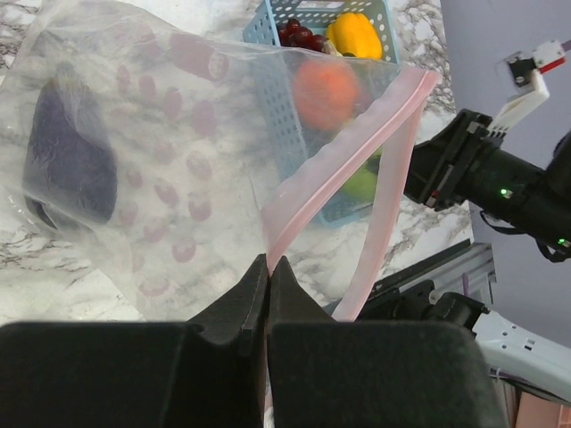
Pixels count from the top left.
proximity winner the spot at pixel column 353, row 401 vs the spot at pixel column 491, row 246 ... the spot at pixel column 353, row 401
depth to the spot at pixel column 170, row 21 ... 41.9 cm
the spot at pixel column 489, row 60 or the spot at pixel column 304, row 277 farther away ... the spot at pixel column 489, row 60
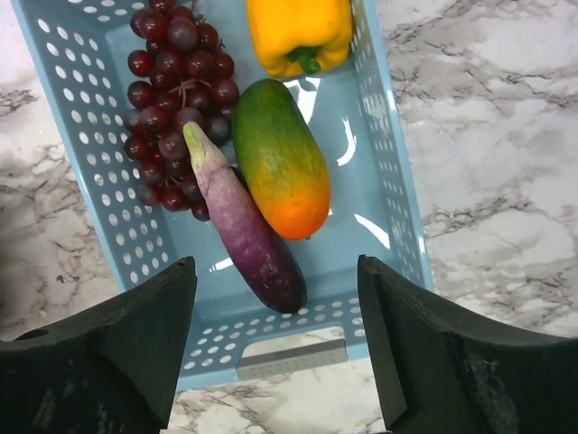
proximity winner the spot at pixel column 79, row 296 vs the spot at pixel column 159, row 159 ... the spot at pixel column 159, row 159
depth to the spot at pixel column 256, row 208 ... 26.8 cm
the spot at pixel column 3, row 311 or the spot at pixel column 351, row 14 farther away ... the spot at pixel column 3, row 311
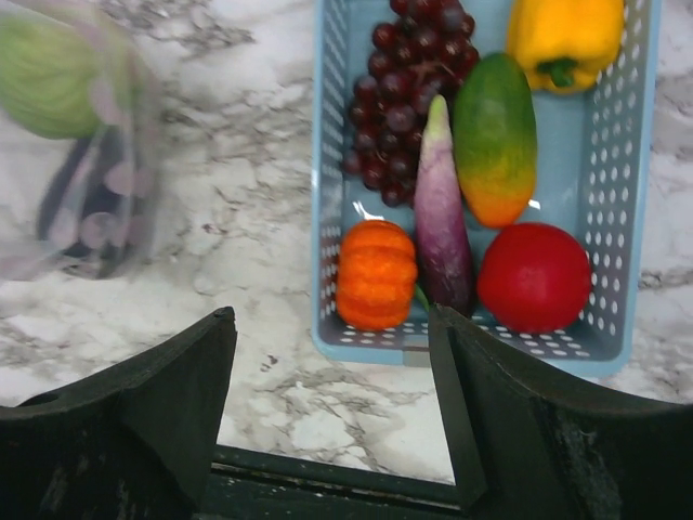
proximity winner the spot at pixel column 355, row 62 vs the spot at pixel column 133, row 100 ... the spot at pixel column 133, row 100
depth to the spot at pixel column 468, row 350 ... 10.2 cm
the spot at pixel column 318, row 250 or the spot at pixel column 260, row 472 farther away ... the spot at pixel column 260, row 472
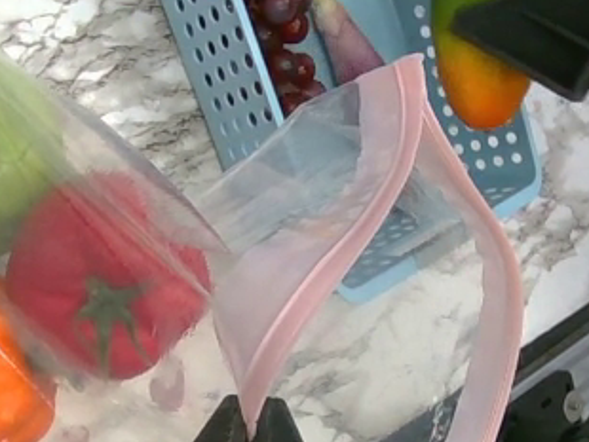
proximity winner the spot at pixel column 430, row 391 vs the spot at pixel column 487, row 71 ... the spot at pixel column 487, row 71
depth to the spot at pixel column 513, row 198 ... 52.3 cm
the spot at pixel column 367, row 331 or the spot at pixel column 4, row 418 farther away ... the spot at pixel column 367, row 331
